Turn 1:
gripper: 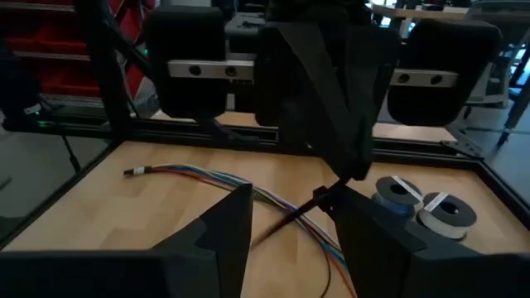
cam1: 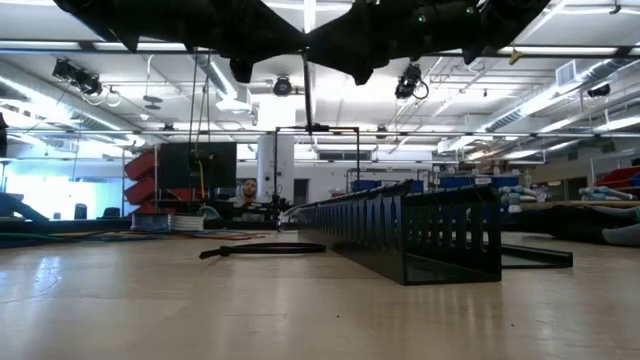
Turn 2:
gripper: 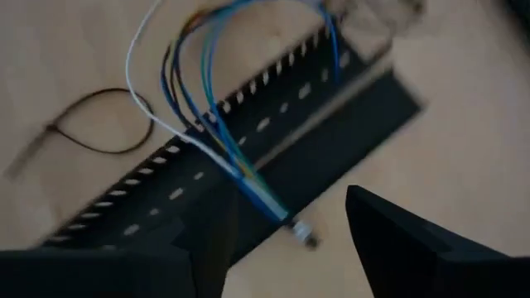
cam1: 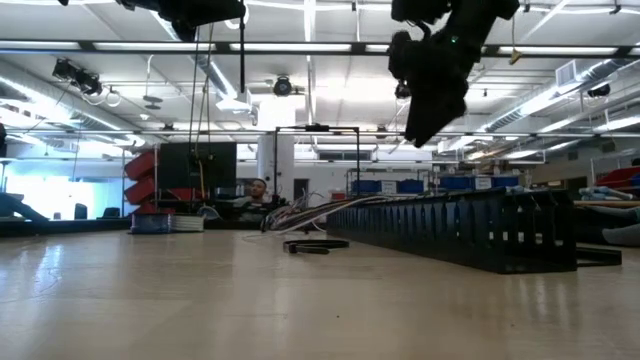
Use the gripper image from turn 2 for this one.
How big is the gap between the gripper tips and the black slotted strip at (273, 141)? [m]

0.140 m from the fingertips.

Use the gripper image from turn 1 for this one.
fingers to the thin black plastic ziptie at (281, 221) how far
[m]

0.286 m in a straight line.

